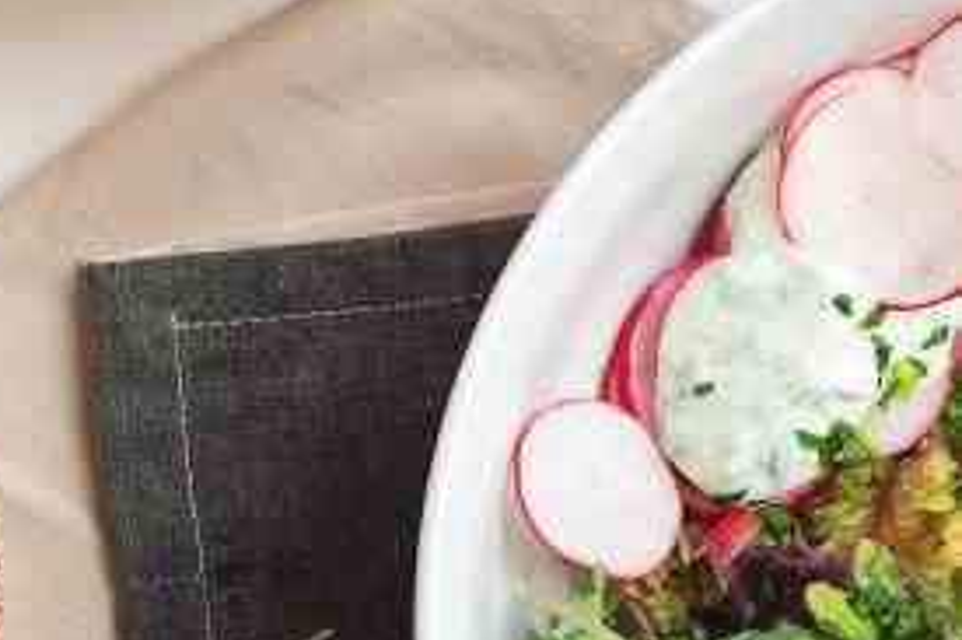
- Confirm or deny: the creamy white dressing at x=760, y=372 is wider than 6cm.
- No
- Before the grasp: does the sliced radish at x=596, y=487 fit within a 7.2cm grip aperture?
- Yes
